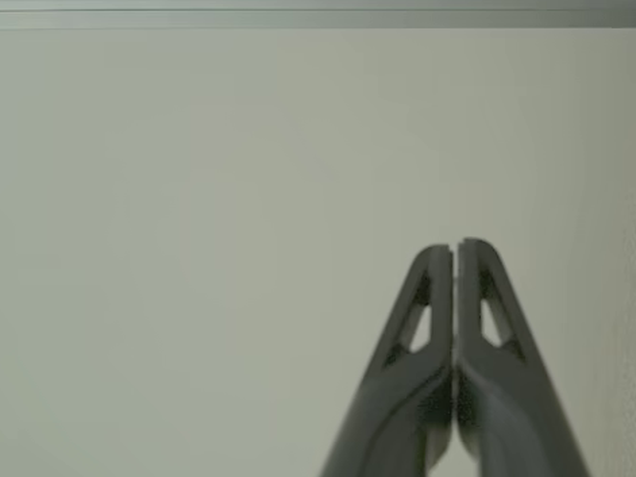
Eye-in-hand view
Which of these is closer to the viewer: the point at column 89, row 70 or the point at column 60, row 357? The point at column 89, row 70
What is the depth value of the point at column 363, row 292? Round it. 83 cm
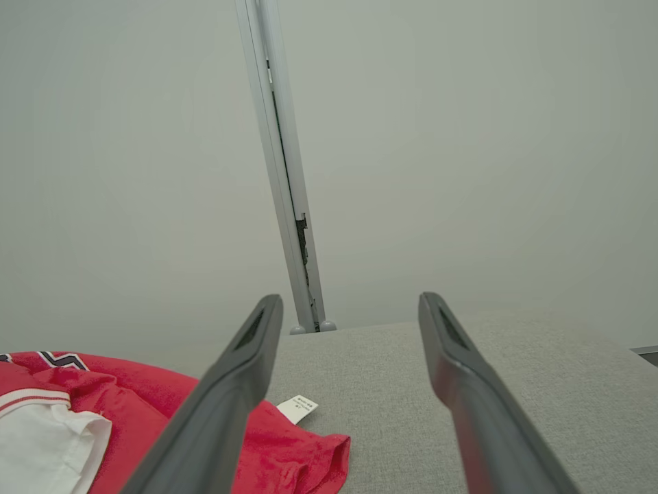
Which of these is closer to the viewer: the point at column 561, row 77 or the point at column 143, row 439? The point at column 143, row 439
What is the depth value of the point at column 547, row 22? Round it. 61 cm
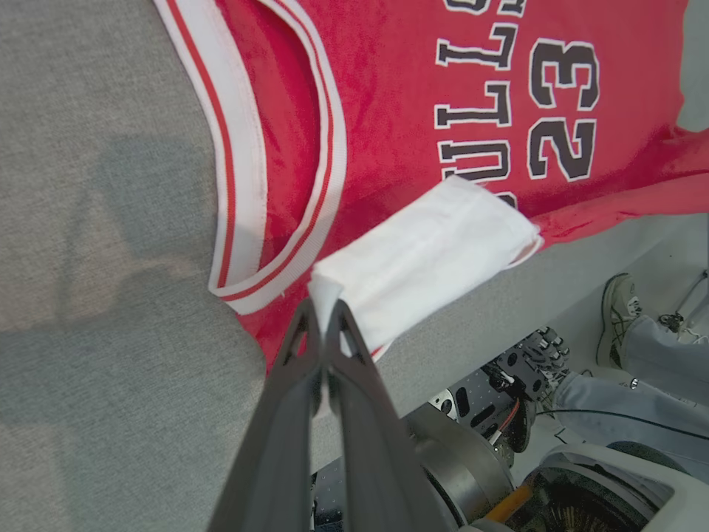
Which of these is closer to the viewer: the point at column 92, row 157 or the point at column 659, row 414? The point at column 92, row 157
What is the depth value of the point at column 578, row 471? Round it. 37 cm
